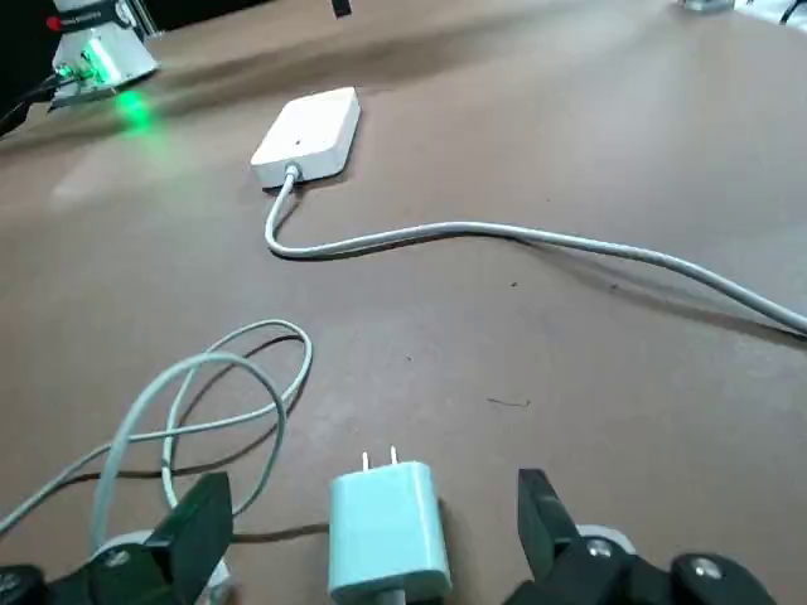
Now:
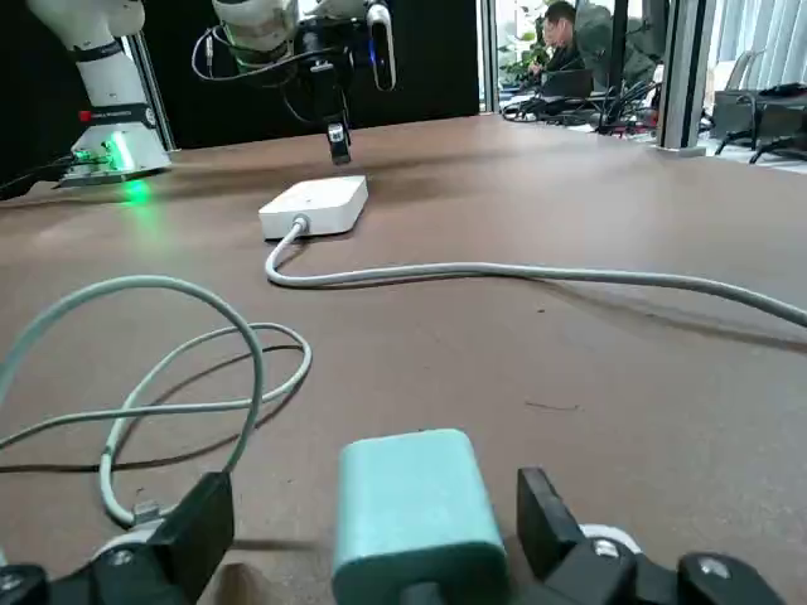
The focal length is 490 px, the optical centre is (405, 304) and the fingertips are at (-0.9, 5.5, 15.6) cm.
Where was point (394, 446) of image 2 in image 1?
[369, 481]
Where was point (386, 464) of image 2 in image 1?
[362, 499]
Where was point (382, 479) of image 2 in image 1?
[359, 513]
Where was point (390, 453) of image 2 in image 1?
[366, 488]
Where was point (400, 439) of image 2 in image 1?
[374, 473]
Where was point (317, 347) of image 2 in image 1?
[317, 338]
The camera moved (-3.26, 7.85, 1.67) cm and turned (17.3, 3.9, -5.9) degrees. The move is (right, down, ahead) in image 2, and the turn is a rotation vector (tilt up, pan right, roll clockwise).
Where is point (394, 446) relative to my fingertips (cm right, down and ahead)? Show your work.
In image 1: (369, 481)
Lens distortion: small
Without the rotation = (369, 481) rotated by (-17.3, -3.9, 5.9) degrees = (295, 670)
Shift in y = 670 - 446 = 224 px
Pixels from centre = 670 - 304 = 366 px
Depth = (focal length * move down - pixels from centre * move ahead) / shift = (490 * 7.85 - 366 * 1.67) / 224 = (3846.5 - 611.22) / 224 = 3235.28 / 224 = 14.4 cm
Right of the camera = (x - centre x) * depth / focal length = (394 - 405) * 14.4 / 490 = -0.3 cm
Down from the camera = (y - centre y) * depth / focal length = (446 - 304) * 14.4 / 490 = 4.2 cm
Offset = (right, down, depth) - fingertips = (-0.3, 4.2, 14.4) - (-0.9, 5.5, 15.6) = (0.6, -1.3, -1.2) cm
Between the fingers? maybe
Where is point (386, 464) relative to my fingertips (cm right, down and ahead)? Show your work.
In image 1: (362, 499)
Lens distortion: small
Without the rotation = (362, 499) rotated by (-17.3, -3.9, 5.9) degrees = (283, 695)
Shift in y = 695 - 464 = 231 px
Pixels from centre = 695 - 304 = 391 px
Depth = (focal length * move down - pixels from centre * move ahead) / shift = (490 * 7.85 - 391 * 1.67) / 231 = (3846.5 - 652.97) / 231 = 3193.53 / 231 = 13.8 cm
Right of the camera = (x - centre x) * depth / focal length = (386 - 405) * 13.8 / 490 = -0.5 cm
Down from the camera = (y - centre y) * depth / focal length = (464 - 304) * 13.8 / 490 = 4.5 cm
Offset = (right, down, depth) - fingertips = (-0.5, 4.5, 13.8) - (-0.9, 5.5, 15.6) = (0.4, -1.0, -1.8) cm
Between the fingers? maybe
